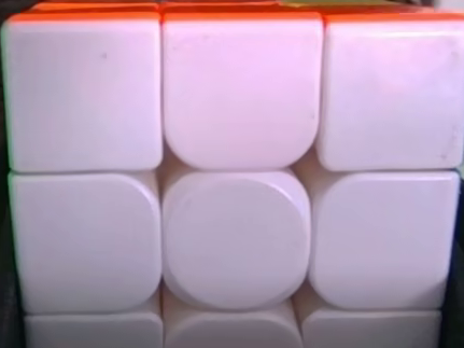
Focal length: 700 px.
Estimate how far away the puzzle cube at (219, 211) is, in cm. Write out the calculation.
Actual span ≈ 6.1 cm
Edge pixels: (12, 214), (455, 209)
Span in pixels = √((455 - 12)² + (214 - 209)²) = 443 px
Distance = focal length · actual span / span in pixels = 700 · 6.1 / 443 = 9.6 cm
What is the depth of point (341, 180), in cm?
9.5
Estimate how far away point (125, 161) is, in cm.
9.3
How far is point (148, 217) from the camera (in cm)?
9.6
